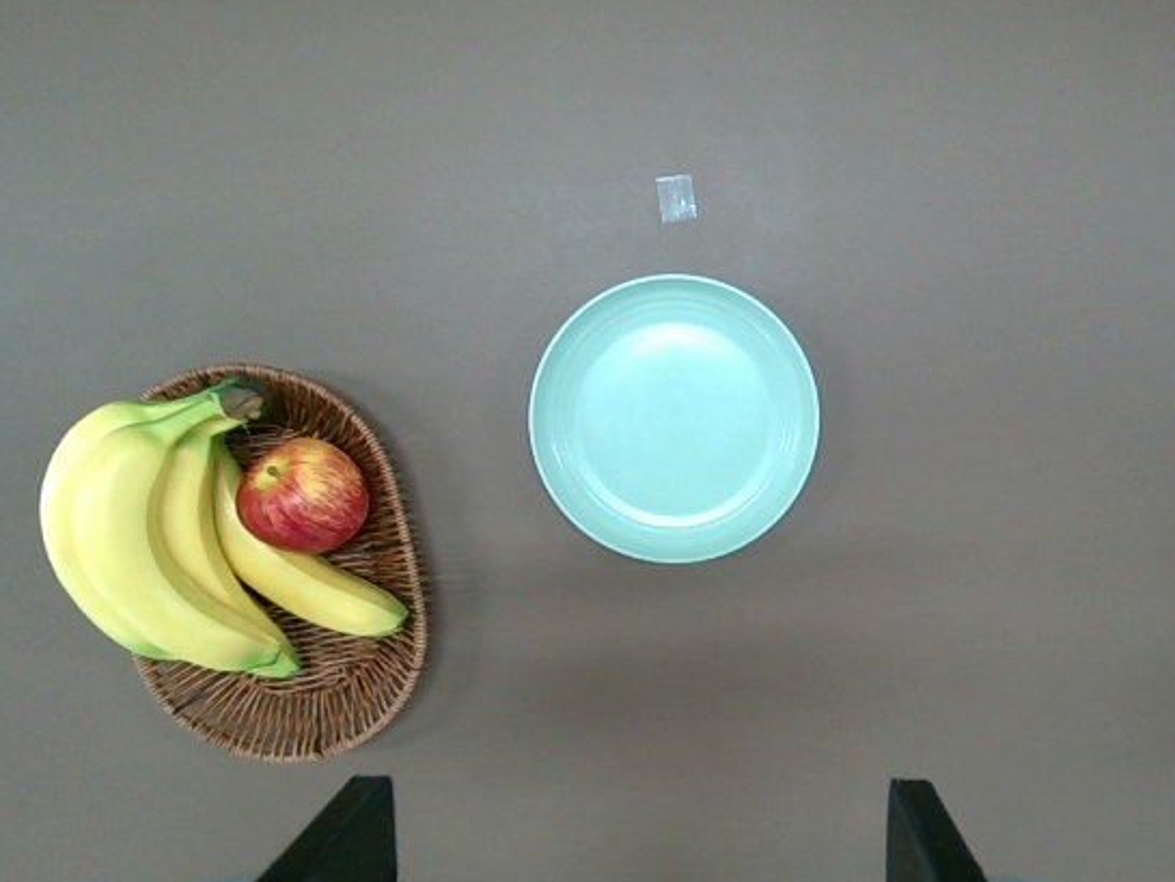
Does the pale mint-green round plate measure less than 9 centimeters from side to side? Reply YES or NO. NO
